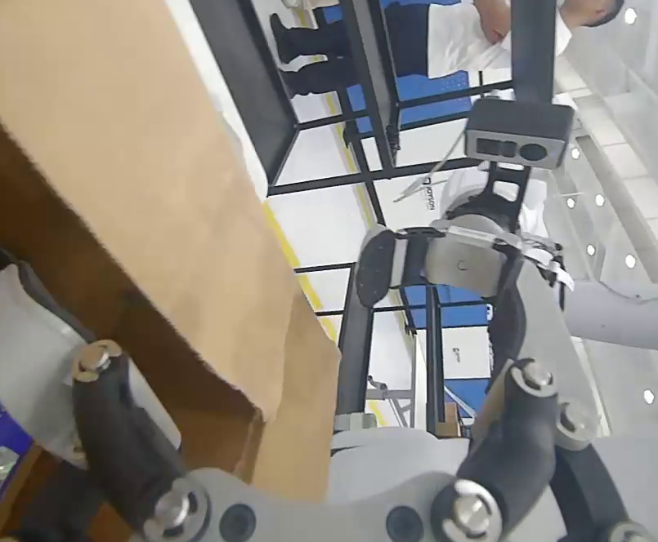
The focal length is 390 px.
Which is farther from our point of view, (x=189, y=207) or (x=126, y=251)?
(x=189, y=207)

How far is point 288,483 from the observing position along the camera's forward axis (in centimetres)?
25.0

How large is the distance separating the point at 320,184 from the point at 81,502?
962 millimetres

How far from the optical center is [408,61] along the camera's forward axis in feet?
5.83

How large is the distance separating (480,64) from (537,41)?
3.816ft

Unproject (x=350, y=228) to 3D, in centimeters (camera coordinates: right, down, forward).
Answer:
(16.8, -34.1, 311.3)

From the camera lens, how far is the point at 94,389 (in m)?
0.08

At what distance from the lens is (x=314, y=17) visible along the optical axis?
2.46m

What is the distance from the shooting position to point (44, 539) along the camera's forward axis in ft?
0.24

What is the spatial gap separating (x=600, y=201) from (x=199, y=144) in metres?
5.98

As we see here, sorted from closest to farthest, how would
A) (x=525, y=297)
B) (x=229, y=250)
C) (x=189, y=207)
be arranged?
(x=525, y=297)
(x=189, y=207)
(x=229, y=250)

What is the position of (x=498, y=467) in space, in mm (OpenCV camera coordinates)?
(29, 34, 69)

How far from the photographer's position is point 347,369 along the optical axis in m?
1.51

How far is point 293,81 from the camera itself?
79.99 inches

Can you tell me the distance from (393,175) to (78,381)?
0.93 metres

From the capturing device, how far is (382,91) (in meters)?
0.92

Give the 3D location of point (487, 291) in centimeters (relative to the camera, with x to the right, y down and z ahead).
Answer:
(11.5, 1.5, 28.6)

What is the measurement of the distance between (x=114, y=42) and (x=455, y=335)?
4.78m

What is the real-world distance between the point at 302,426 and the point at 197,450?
0.09 m

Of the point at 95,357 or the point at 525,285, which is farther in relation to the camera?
the point at 525,285

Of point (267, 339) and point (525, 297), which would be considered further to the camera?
point (267, 339)

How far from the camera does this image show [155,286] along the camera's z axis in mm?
152

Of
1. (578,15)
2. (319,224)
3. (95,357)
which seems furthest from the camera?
(319,224)
